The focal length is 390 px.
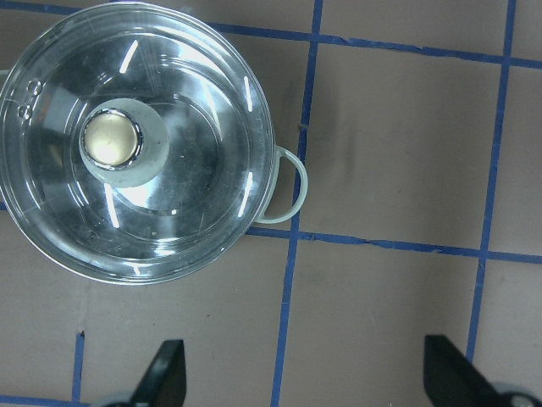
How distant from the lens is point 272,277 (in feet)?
1.575

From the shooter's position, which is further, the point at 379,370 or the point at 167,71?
the point at 379,370

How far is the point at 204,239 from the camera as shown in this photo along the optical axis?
355 mm

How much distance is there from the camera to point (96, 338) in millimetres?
479

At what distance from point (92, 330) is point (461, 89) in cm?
53.7

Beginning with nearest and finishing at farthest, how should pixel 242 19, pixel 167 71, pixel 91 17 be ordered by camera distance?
pixel 91 17, pixel 167 71, pixel 242 19

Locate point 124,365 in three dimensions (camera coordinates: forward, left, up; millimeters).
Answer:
(481, 187, -202)

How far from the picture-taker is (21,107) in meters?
0.344

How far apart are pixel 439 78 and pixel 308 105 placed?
0.162 meters

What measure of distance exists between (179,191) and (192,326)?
0.169 metres

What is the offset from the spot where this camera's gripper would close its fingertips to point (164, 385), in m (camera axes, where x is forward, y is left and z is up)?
(-0.042, 0.044, 0.005)

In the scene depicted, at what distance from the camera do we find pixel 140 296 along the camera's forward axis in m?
0.478

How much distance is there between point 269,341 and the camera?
48.3 centimetres

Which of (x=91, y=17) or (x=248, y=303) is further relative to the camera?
(x=248, y=303)

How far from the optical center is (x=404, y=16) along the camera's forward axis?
47.0 centimetres

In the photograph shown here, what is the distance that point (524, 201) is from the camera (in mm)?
482

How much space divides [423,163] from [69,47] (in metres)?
0.396

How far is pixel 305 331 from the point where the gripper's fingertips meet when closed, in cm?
34.1

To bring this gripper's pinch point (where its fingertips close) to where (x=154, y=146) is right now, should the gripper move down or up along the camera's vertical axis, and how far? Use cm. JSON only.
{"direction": "up", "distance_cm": 10.2}

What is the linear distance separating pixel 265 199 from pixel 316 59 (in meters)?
0.212

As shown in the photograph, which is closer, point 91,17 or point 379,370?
point 91,17

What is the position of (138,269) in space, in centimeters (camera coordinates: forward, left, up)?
(35.0, 12.3, -6.1)

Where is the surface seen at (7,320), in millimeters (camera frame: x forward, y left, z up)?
(476, 330, -147)

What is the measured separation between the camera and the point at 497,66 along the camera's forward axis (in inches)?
18.69

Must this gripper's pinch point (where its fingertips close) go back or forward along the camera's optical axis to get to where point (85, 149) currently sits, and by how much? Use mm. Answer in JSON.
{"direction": "forward", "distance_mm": 124}

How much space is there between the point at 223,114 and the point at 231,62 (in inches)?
3.09

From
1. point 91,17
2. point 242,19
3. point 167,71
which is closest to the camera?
point 91,17
